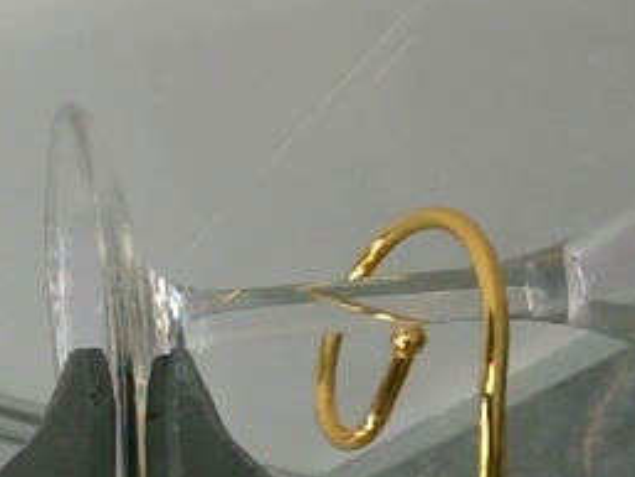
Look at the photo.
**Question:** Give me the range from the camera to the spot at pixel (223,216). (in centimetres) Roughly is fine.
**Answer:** 60 centimetres

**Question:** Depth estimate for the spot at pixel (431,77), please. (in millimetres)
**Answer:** 510 millimetres

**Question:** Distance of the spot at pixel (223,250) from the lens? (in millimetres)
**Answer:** 636 millimetres

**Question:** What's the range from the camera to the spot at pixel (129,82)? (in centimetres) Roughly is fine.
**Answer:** 51 centimetres

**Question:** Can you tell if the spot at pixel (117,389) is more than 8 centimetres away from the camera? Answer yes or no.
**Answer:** yes

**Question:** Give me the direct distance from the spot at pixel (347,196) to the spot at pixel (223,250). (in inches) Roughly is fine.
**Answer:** 4 inches

